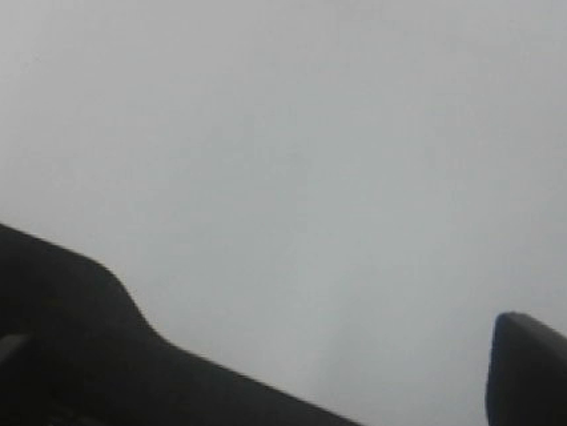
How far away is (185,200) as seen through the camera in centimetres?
34.8

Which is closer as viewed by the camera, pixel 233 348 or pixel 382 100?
pixel 233 348

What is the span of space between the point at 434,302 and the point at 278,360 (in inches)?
3.26

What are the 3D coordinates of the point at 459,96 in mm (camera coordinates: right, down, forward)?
(94, -62, 361)

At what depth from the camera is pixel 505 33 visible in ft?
1.207

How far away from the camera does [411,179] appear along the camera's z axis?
351mm

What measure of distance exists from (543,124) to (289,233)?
14.6cm

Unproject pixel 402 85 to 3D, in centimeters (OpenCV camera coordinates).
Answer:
(6.4, -6.9, 36.2)

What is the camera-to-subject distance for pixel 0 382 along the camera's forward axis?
0.327ft

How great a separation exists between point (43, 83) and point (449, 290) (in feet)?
0.796

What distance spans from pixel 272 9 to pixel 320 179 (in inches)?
3.96

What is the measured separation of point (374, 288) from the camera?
0.339 m

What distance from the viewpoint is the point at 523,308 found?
1.110 feet

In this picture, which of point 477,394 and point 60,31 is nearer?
point 477,394

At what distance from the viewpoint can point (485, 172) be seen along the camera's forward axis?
1.155 ft

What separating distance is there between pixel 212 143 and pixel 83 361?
0.451 ft

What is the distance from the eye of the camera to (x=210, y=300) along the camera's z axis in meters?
0.337

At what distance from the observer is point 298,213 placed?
0.347 metres

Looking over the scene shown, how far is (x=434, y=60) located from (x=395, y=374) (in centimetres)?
16.7

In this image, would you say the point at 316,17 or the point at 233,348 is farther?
the point at 316,17

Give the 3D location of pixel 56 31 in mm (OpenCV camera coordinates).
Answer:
(-127, -102, 367)
